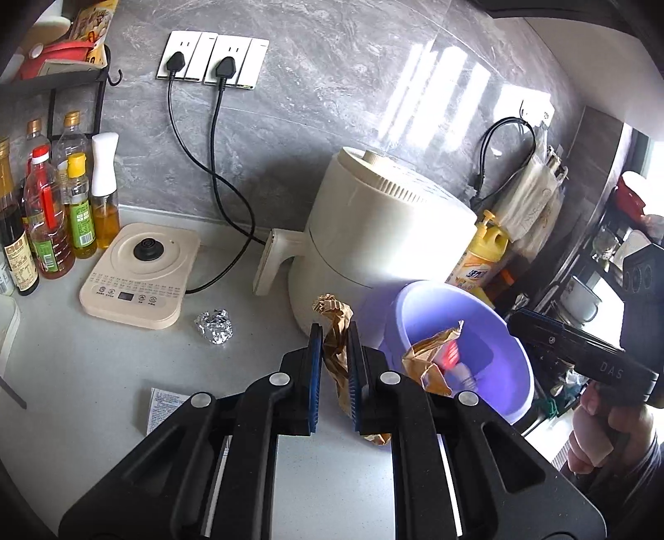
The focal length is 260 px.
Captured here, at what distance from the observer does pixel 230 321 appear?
350 mm

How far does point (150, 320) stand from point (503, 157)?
75.8 centimetres

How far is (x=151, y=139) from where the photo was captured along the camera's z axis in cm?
32.3

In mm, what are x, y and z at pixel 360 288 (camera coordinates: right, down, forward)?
(34, 26, 299)

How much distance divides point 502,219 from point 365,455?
57.2cm

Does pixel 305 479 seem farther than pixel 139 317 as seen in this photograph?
No

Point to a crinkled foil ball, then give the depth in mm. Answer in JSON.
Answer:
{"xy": [213, 327], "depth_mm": 295}

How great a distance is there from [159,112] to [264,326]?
404 millimetres

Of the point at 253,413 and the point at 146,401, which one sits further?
the point at 146,401

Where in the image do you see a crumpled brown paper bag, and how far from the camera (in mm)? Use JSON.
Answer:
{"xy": [337, 348], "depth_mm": 117}

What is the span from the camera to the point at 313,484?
0.204 meters

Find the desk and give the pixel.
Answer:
(103, 373)

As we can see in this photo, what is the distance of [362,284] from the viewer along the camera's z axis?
0.296 m

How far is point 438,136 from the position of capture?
1.417ft

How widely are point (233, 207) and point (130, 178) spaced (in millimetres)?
226

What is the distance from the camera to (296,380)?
0.079m

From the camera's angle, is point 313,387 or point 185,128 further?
point 185,128

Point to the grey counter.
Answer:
[83,373]

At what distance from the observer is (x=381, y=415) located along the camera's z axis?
6.5cm

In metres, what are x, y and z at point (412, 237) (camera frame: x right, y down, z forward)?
(0.088, -0.031, 0.266)

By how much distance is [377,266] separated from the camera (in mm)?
284
